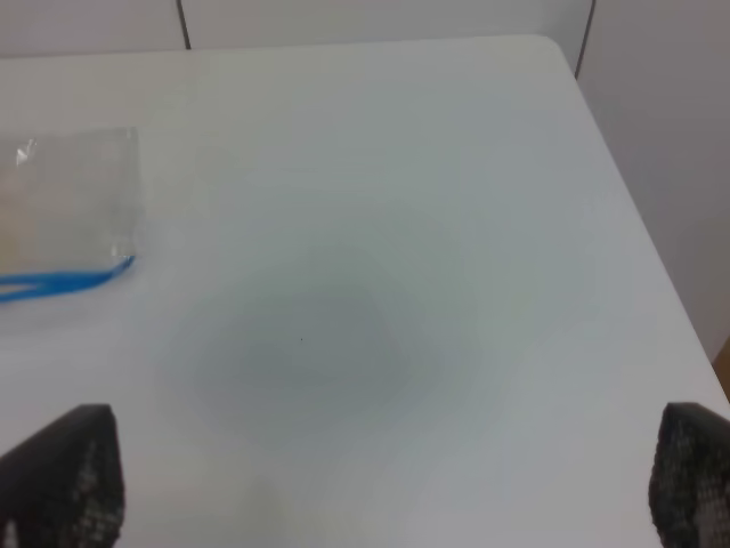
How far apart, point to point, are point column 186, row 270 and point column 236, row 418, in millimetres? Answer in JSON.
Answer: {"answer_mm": 134}
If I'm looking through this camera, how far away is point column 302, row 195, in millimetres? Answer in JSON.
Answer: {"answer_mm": 561}
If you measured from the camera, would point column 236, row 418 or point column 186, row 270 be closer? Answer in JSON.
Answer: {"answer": "point column 236, row 418"}
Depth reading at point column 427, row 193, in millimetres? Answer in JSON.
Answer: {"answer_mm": 565}
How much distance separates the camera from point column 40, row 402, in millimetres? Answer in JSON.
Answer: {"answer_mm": 425}
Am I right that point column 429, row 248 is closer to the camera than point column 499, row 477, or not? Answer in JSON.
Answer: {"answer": false}
